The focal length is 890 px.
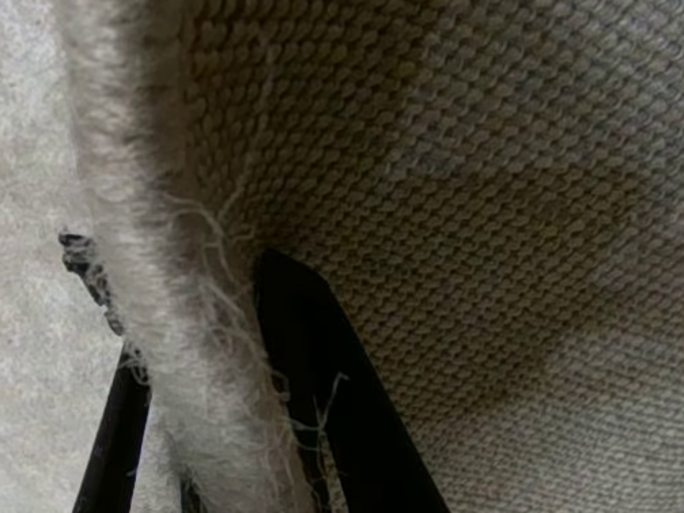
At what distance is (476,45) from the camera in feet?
0.57

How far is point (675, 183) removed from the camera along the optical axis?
19.9 centimetres

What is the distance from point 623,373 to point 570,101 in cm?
7.3

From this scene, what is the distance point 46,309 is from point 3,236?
43 mm

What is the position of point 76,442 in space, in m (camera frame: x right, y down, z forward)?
(-0.144, 0.101, 0.460)

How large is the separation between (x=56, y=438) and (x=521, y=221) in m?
0.35

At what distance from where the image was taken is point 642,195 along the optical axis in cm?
19.9

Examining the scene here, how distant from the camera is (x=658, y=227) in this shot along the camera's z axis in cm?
20.5

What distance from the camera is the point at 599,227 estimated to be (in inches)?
7.95

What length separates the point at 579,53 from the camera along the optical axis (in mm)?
179

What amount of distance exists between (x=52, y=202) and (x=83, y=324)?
0.231 ft

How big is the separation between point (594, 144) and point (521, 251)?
25 millimetres

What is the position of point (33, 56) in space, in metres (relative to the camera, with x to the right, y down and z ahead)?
(-0.108, -0.070, 0.301)

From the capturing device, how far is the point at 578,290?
209 millimetres

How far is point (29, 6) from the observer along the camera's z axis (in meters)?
0.29

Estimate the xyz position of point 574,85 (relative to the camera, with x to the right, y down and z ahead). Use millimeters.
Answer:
(42, -32, 182)

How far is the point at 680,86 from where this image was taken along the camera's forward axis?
185mm
